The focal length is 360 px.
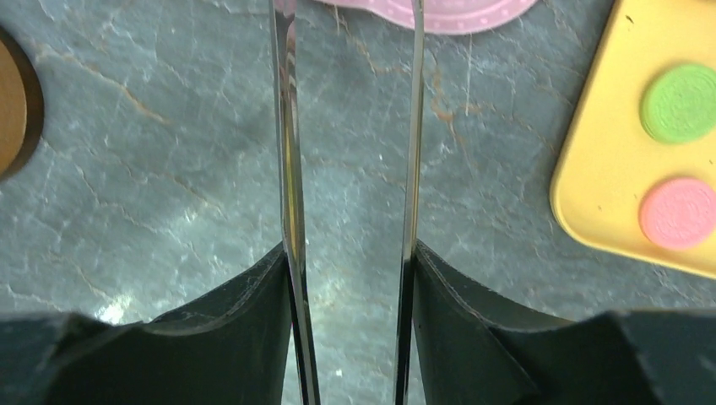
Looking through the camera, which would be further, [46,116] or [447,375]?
[46,116]

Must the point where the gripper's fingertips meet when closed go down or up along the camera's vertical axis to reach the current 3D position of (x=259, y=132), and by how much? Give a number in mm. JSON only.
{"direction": "up", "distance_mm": 61}

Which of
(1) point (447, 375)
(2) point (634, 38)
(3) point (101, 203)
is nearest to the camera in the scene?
(1) point (447, 375)

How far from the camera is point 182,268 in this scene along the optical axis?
0.772 feet

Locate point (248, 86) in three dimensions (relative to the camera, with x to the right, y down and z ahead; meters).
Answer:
(-0.064, -0.070, 0.216)

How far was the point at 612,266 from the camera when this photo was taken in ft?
0.771

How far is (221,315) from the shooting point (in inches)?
2.93

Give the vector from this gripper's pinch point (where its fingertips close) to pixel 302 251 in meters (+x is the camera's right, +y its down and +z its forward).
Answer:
(-0.032, 0.013, 0.084)

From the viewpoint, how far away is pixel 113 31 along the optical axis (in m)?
0.210

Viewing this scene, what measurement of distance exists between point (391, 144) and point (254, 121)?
8.4 centimetres

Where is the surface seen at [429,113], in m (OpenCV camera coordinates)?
(0.044, -0.054, 0.218)

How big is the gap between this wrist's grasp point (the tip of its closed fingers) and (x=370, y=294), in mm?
99

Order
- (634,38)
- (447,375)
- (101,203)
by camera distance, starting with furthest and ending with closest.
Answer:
(101,203)
(634,38)
(447,375)

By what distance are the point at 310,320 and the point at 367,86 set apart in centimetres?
15.3

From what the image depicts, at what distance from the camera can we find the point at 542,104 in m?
0.217

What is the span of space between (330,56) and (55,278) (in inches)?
9.02

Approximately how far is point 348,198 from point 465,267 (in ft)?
0.289

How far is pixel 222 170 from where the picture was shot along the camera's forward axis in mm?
224

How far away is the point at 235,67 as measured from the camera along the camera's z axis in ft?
0.701

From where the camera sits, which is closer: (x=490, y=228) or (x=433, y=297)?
(x=433, y=297)

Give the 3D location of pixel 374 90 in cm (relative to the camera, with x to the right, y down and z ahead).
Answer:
(1.1, -6.7, 21.6)

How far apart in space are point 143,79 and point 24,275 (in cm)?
15.3

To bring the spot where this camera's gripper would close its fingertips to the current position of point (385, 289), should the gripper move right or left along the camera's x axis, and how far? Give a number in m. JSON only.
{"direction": "right", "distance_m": 0.021}

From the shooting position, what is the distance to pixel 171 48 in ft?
0.695

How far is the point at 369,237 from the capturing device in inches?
9.12

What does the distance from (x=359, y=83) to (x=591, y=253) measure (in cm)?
18.3

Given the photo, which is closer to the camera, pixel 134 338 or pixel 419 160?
pixel 134 338
